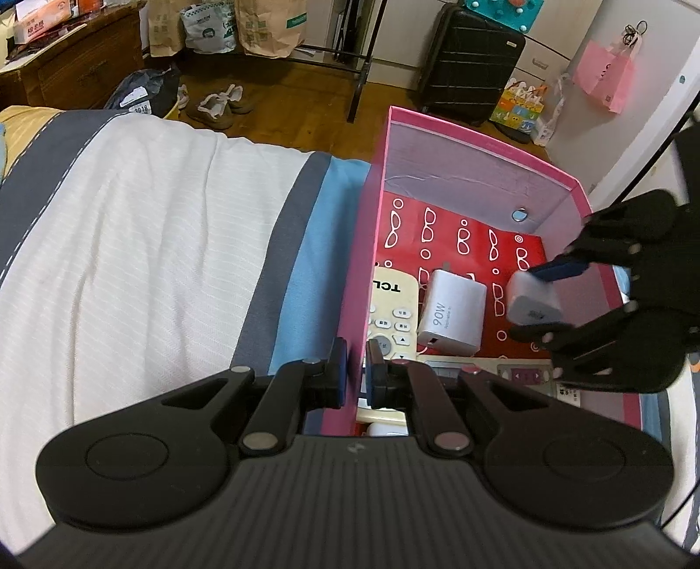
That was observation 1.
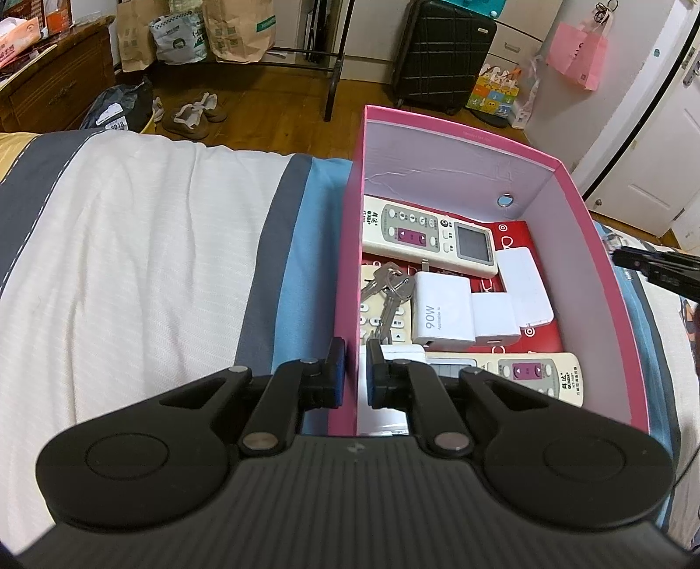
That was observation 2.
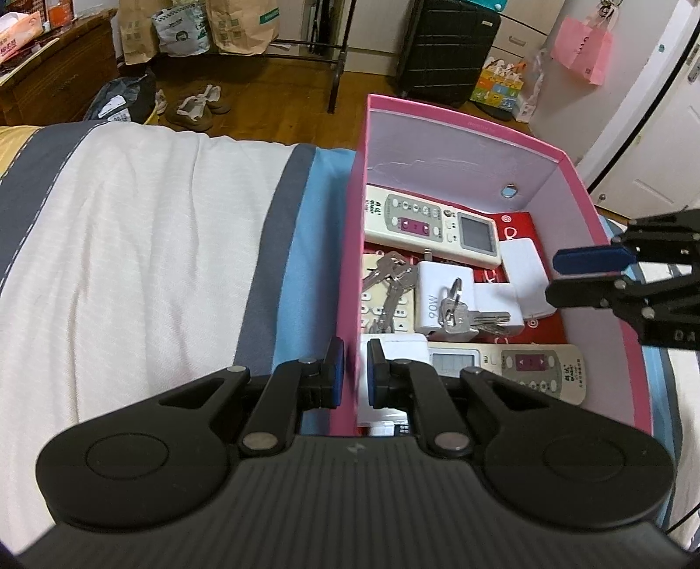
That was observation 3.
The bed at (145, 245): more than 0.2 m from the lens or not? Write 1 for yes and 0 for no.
1
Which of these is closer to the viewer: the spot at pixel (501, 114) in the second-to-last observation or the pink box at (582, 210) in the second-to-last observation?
the pink box at (582, 210) in the second-to-last observation
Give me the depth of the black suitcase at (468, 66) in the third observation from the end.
around 1.086 m
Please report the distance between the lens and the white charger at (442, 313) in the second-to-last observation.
around 0.237 m
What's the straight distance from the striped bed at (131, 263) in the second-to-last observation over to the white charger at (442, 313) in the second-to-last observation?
around 0.264 m
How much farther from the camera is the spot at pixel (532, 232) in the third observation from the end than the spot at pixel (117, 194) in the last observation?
0.053 m
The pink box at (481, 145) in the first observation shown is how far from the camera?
around 0.257 m
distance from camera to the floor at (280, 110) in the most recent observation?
around 1.086 m
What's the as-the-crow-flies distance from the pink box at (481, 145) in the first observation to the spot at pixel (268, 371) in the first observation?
around 0.253 m
